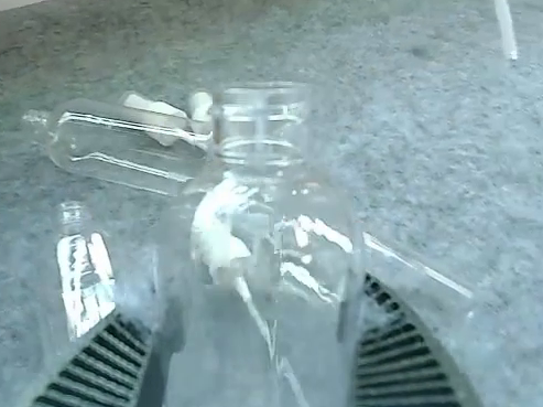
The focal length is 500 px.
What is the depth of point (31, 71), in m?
0.349
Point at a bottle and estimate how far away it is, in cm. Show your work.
Location: (150, 150)
Endpoints: (24, 121), (202, 161)
Span in pixels = √((202 - 24)² + (161 - 121)²) = 182 px
Physical span ≈ 11.6 cm
Depth = focal length · physical span / span in pixels = 500 · 11.6 / 182 = 31.9 cm
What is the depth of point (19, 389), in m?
0.196
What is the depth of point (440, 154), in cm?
29.6
